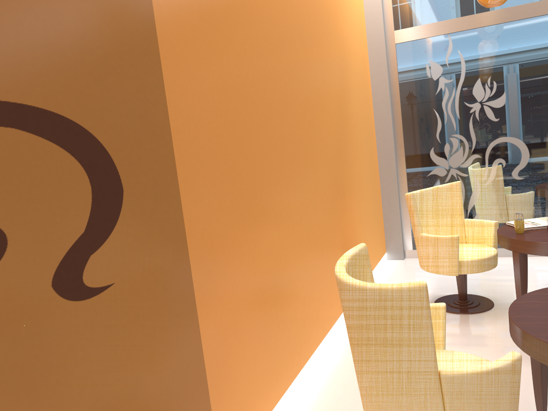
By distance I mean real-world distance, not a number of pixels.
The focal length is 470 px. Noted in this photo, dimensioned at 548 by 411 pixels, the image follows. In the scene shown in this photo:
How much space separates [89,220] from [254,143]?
126 cm

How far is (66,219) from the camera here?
4.61ft

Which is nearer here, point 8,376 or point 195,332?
point 8,376

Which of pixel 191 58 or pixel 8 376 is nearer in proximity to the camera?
pixel 8 376

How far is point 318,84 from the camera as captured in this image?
3688 millimetres

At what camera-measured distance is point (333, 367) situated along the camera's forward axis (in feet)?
10.5

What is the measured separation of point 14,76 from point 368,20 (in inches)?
189

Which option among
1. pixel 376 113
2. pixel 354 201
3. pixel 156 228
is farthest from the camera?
pixel 376 113

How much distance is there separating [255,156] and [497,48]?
12.1 ft

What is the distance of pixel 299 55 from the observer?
334 cm

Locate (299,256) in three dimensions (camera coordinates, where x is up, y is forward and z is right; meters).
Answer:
(-0.34, 3.11, 0.17)

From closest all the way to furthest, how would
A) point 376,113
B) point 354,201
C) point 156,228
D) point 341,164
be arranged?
point 156,228
point 341,164
point 354,201
point 376,113

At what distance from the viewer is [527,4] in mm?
4811

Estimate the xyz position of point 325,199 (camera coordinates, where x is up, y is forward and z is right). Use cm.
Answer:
(5, 367, 39)

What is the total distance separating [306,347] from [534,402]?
1.33 meters

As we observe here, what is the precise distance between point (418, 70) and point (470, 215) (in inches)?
68.5

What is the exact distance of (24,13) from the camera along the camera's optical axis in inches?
51.7

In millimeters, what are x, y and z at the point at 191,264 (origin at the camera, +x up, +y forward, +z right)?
(-247, 1979, -342)

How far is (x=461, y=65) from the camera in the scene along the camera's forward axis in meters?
5.15

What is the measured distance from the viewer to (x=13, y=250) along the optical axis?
48.9 inches

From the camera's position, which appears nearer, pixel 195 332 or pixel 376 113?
pixel 195 332

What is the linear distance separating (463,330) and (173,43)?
290 centimetres

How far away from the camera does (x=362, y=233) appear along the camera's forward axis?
4678mm
